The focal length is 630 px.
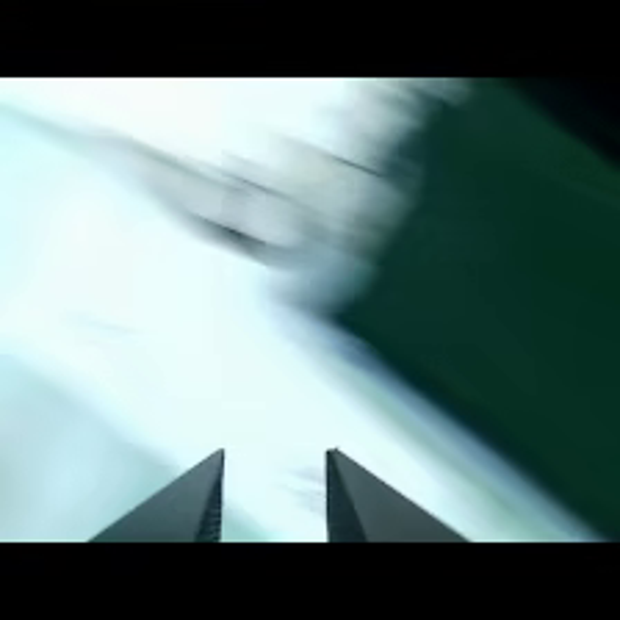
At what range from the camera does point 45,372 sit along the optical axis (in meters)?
0.396

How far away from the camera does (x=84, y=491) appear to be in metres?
0.377

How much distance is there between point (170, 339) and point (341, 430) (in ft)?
0.393

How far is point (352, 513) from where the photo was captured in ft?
0.518

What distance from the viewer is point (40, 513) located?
377 millimetres

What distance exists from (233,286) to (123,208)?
93mm

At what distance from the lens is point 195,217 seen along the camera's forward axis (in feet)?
1.366

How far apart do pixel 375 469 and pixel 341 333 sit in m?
0.084

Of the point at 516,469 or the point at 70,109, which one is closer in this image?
the point at 516,469

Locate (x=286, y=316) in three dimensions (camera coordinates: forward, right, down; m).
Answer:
(0.395, 0.011, -0.018)

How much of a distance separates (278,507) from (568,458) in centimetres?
16.0

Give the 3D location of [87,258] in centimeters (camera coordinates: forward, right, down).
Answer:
(41.1, -11.8, -5.6)

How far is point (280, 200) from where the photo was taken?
16.44 inches

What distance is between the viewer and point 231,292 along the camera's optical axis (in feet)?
1.317

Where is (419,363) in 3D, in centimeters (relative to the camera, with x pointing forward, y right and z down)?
(36.8, 8.7, 1.1)

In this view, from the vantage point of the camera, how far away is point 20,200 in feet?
1.387

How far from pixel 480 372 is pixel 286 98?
23.1 cm

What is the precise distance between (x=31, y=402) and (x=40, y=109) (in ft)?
0.684

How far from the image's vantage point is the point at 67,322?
40.2cm
